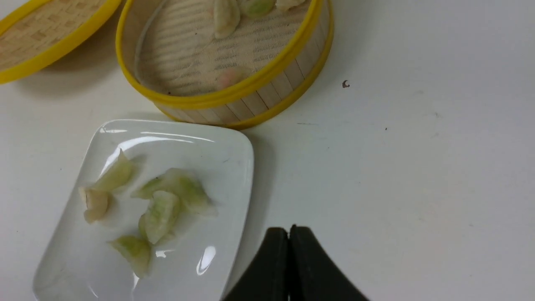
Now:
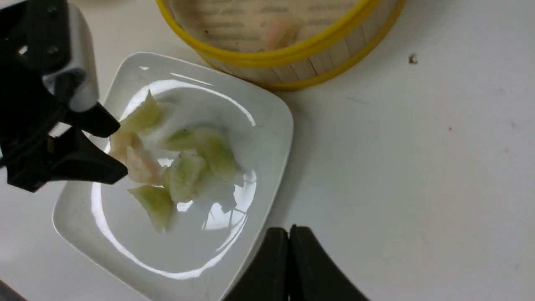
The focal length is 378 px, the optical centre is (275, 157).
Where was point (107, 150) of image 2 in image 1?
[84, 210]
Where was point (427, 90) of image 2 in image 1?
[362, 105]
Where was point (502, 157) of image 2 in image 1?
[434, 145]
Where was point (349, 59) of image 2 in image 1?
[292, 92]
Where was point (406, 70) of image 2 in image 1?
[342, 93]
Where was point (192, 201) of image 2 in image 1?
[169, 243]
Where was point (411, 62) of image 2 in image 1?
[344, 86]
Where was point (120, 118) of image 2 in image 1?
[95, 181]
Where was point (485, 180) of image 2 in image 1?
[425, 167]
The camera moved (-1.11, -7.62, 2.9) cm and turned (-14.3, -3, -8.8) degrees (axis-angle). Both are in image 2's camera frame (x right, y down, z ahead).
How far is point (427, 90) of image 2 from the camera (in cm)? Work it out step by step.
Same point in image 1: (362, 105)
Lens distortion: small
Without the rotation = (362, 105) rotated by (14.3, 3, 8.8) degrees = (405, 19)
Shift in y = 19 - 90 = -71 px
Pixels from centre = 19 - 157 = -138 px
Depth = (focal length × move down - pixels from centre × move ahead) / shift = (378 × (-7.62) - (-138) × 2.9) / (-71) = (-2880.36 - (-400.2)) / (-71) = -2480.16 / (-71) = 34.9 cm
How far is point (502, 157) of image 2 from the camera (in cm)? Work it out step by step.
Same point in image 1: (434, 145)
Lens distortion: small
Without the rotation = (434, 145) rotated by (14.3, 3, 8.8) degrees = (471, 75)
Shift in y = 75 - 157 = -82 px
Pixels from centre = 75 - 157 = -82 px
Depth = (focal length × move down - pixels from centre × move ahead) / shift = (378 × (-7.62) - (-82) × 2.9) / (-82) = (-2880.36 - (-237.8)) / (-82) = -2642.56 / (-82) = 32.2 cm
